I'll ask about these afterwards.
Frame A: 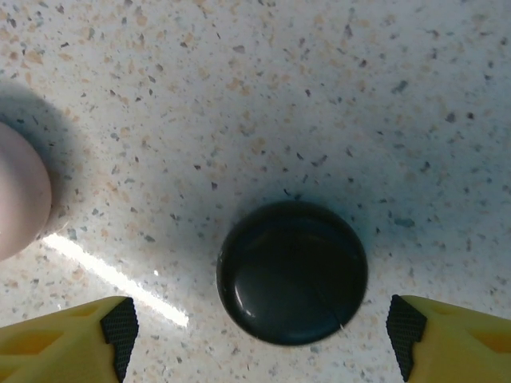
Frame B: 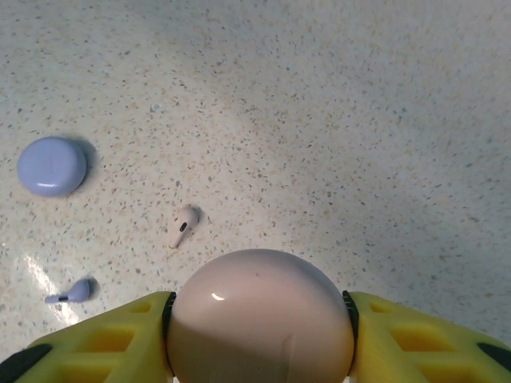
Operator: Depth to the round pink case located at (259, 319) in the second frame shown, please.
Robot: Seen from the camera, the round pink case located at (259, 319) in the second frame shown lies at a depth of 7.1 cm.
